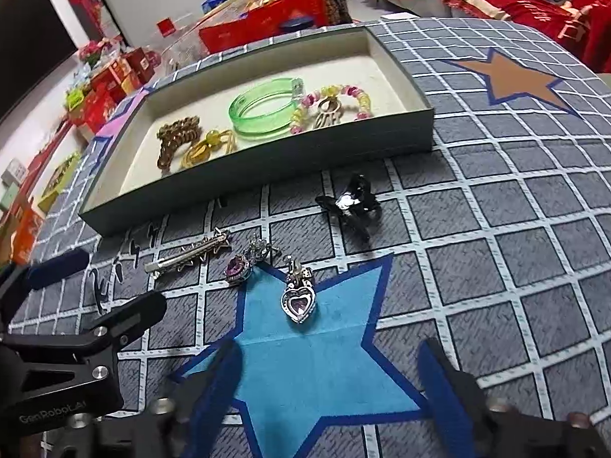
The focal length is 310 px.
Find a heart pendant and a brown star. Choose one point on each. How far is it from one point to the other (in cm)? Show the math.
Heart pendant: pixel (296, 300), depth ~ 15.7 cm
Brown star: pixel (508, 80), depth ~ 23.7 cm
Difference across the image ~ 29.2 cm
Depth difference = 23.7 - 15.7 = 8.0 cm
Straight-line distance = sqrt(difference across the image**2 + depth difference**2) = sqrt(29.2**2 + 8.0**2) = 30.3 cm
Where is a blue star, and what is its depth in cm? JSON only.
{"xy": [316, 374], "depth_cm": 14.0}
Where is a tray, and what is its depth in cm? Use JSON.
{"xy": [131, 193], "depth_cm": 19.0}
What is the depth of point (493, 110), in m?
0.213
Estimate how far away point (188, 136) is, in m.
0.252
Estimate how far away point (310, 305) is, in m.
0.154
